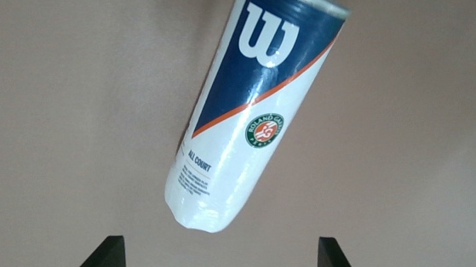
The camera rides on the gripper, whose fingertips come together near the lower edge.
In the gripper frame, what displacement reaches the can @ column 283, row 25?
0.035 metres right / 0.121 metres up / 0.039 metres forward
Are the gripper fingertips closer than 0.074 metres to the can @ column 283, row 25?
No
